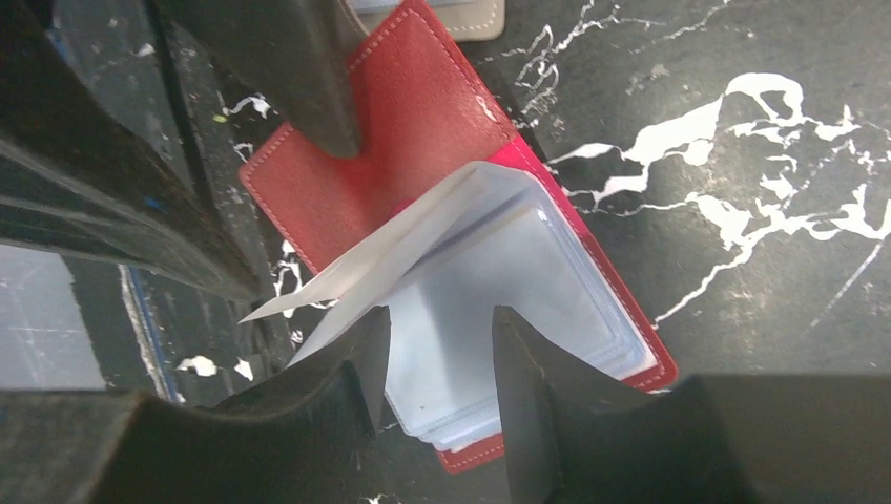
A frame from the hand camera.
Q1. Still short of the snapped-shut red card holder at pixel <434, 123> after the jaws advance 23 mm straight ahead? Return a boolean.
A1. true

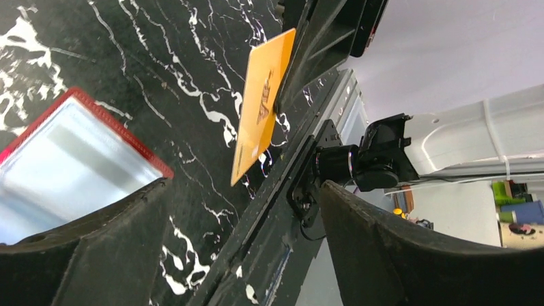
Q2. Still short of the tan-orange credit card after the jaws advance 38 mm straight ahead? Return a boolean.
A2. true

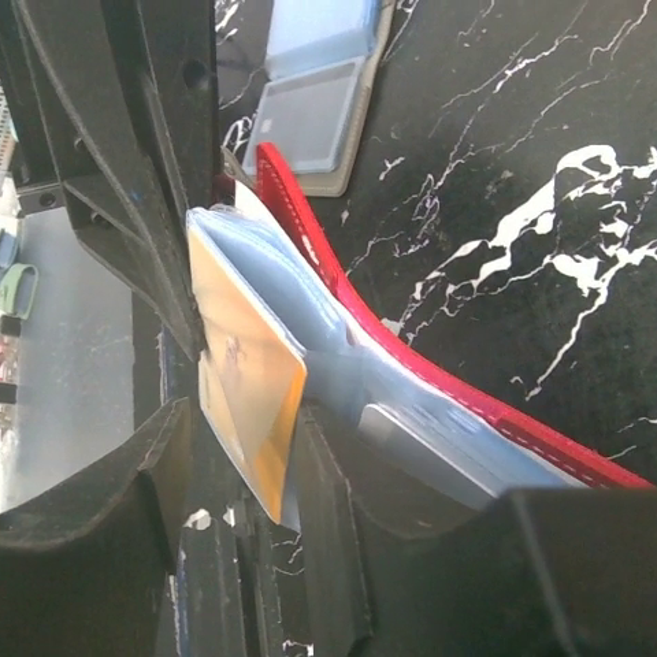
Q3. Still short of the red cover at pixel <278, 188> after the jaws advance 20 mm straight ahead? Return a boolean.
A3. true

